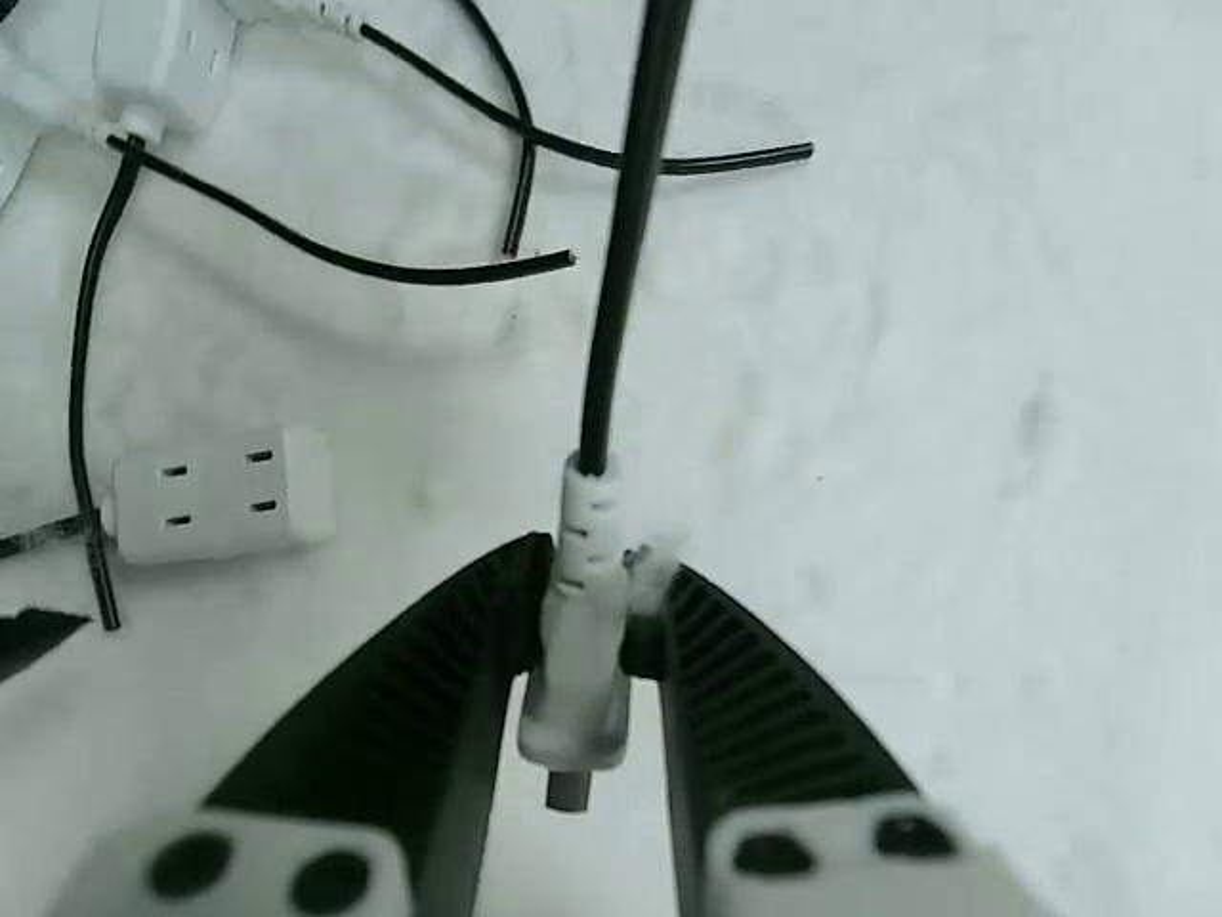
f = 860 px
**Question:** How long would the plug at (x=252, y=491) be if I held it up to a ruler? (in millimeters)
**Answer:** about 56 mm

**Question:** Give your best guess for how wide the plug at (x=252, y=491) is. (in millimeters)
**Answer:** about 28 mm

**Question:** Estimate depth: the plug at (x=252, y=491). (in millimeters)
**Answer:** about 206 mm

